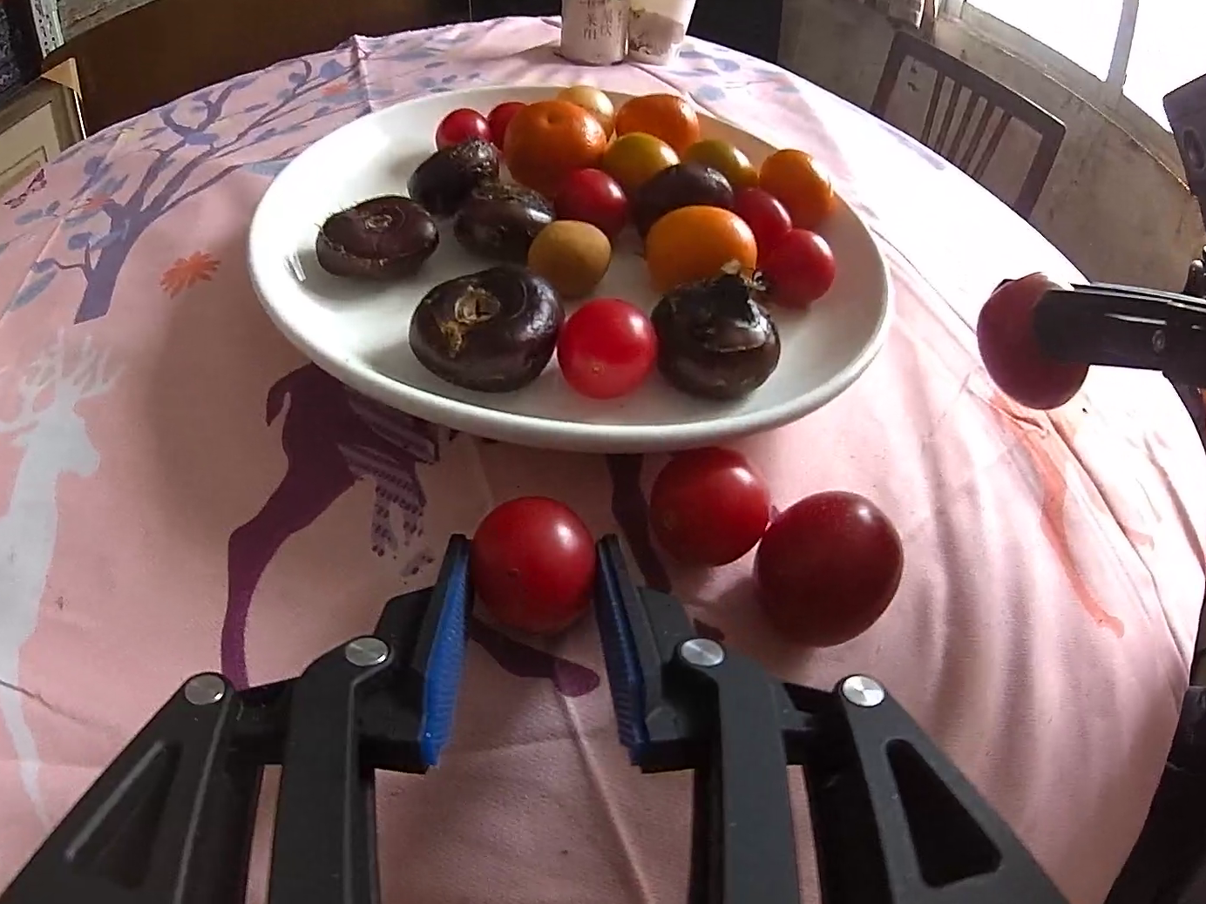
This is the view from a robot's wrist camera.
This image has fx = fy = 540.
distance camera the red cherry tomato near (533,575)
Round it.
10 cm.

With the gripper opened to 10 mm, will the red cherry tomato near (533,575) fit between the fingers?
Nope.

